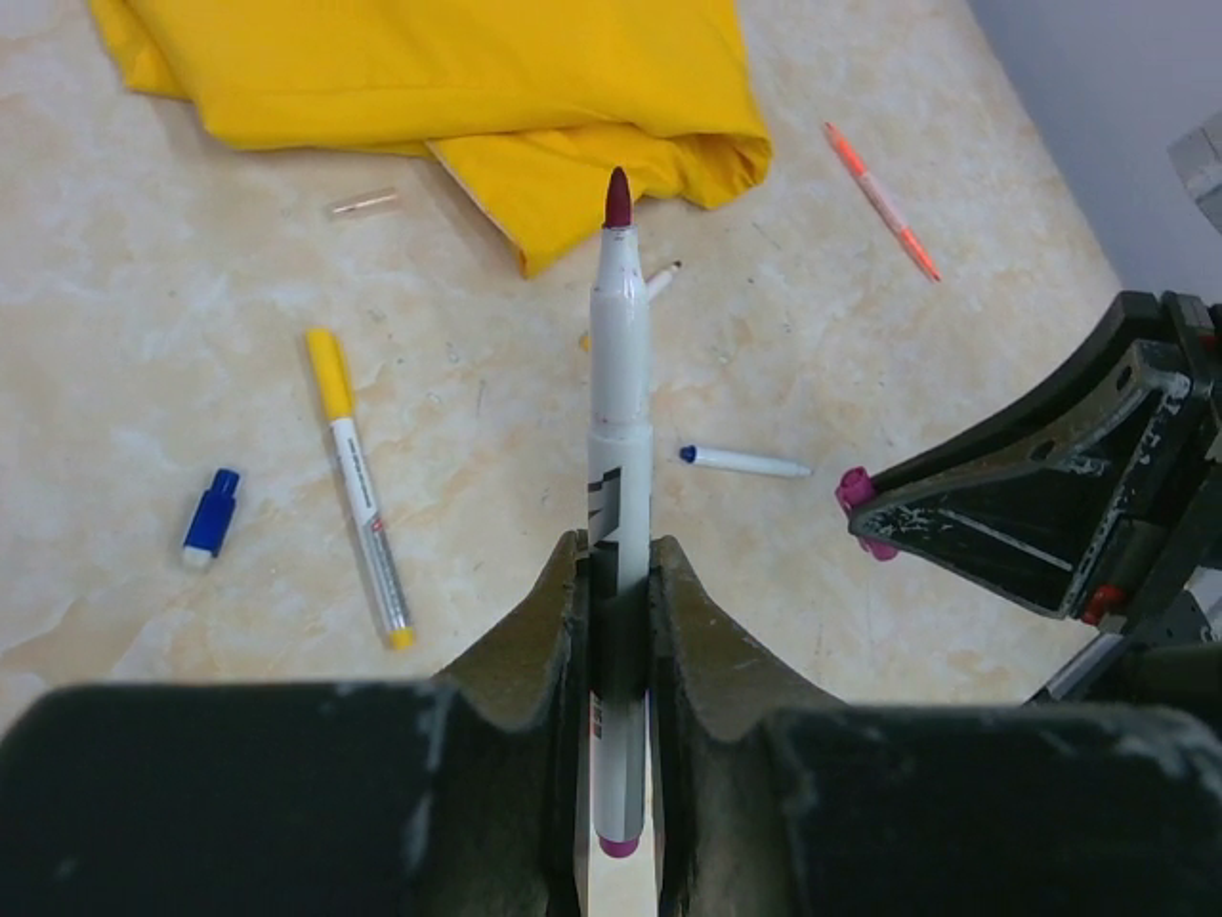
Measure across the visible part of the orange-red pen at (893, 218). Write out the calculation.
Real span ≈ 13.7 cm
Opposite edges: (825, 123), (937, 280)
Span in pixels = √((937 - 825)² + (280 - 123)²) = 193 px
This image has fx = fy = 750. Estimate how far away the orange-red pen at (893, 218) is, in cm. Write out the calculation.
Distance from the camera = focal length · real span / span in pixels = 750 · 13.7 / 193 = 53.2 cm
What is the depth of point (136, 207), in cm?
31.3
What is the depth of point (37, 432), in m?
0.275
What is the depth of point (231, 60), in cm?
31.6
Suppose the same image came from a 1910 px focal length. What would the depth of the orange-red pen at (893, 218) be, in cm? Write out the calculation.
Distance from the camera = focal length · real span / span in pixels = 1910 · 13.7 / 193 = 135.6 cm
